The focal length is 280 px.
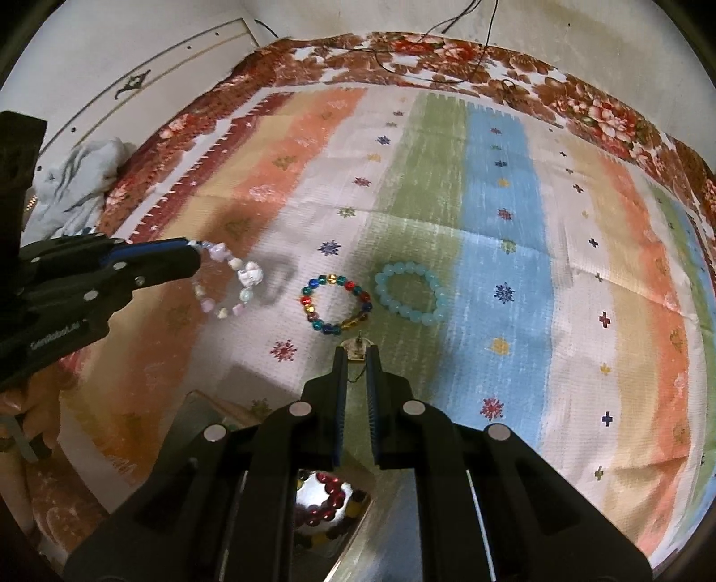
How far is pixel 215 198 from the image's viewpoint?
1.169 ft

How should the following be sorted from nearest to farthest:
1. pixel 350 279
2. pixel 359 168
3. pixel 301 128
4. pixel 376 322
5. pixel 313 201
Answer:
pixel 376 322 → pixel 350 279 → pixel 313 201 → pixel 359 168 → pixel 301 128

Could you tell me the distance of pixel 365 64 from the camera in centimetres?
58.0

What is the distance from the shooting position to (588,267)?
0.253 metres

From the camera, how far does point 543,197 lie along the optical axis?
31.2cm

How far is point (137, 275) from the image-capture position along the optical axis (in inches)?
3.99

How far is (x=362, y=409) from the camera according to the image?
0.692 ft

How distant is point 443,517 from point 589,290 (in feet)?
1.068

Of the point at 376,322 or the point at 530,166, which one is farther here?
the point at 530,166

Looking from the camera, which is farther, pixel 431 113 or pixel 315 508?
pixel 431 113

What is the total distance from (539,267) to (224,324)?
1.128ft

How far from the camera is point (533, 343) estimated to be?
222 mm

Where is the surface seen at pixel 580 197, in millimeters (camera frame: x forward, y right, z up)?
(311, 352, 146)

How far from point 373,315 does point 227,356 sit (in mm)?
145

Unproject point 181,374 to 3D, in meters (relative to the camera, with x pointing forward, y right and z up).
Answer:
(0.224, -0.177, -0.085)

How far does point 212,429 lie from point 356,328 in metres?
0.187

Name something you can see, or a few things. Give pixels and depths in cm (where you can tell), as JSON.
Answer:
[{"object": "striped cloth", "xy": [492, 223], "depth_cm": 29.4}, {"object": "multicolour bracelet", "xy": [336, 305]}, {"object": "pale bracelet", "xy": [233, 279]}, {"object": "small earring", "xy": [356, 347], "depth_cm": 13.5}]

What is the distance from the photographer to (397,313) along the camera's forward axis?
0.251 meters
